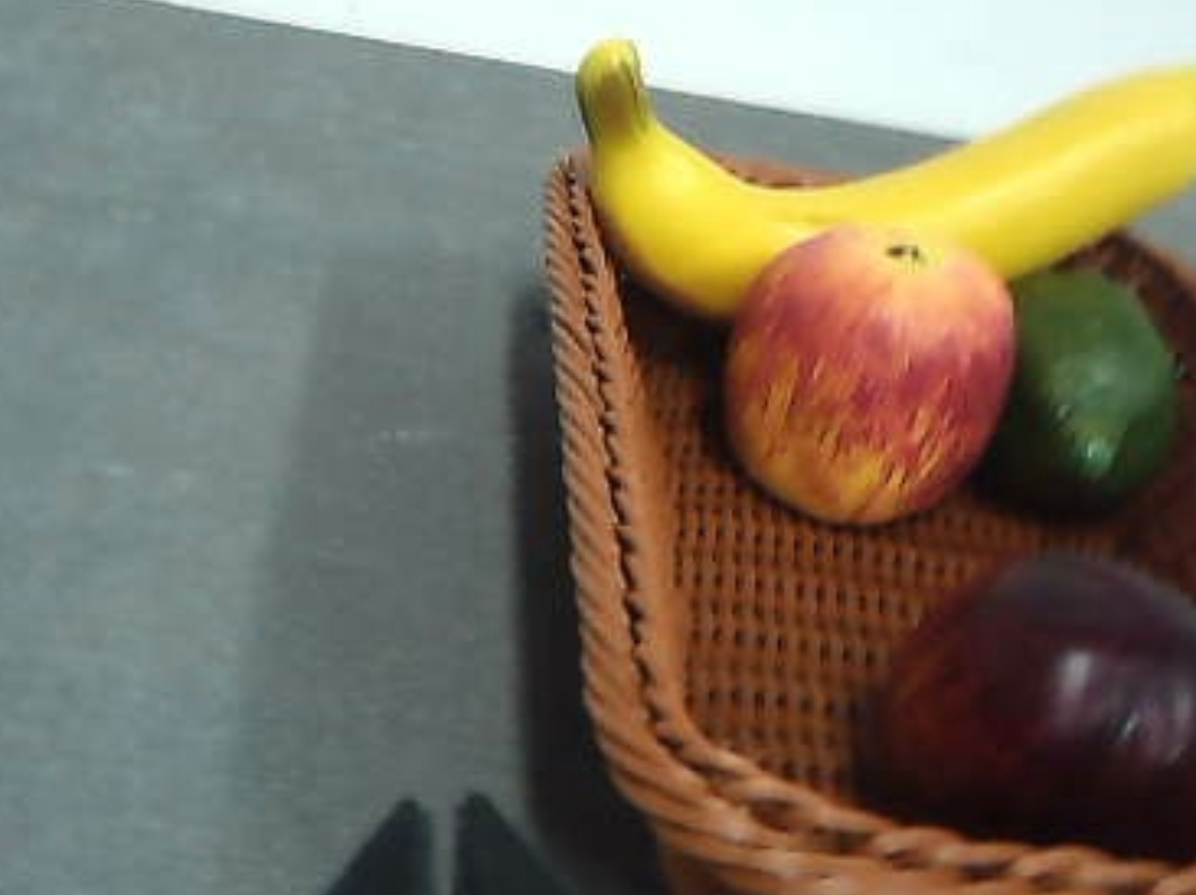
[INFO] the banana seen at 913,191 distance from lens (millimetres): 419
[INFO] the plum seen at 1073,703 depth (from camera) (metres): 0.25
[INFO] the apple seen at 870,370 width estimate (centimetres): 7
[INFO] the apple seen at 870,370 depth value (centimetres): 35
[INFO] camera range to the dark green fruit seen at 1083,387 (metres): 0.38
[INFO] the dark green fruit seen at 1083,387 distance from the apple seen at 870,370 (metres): 0.07
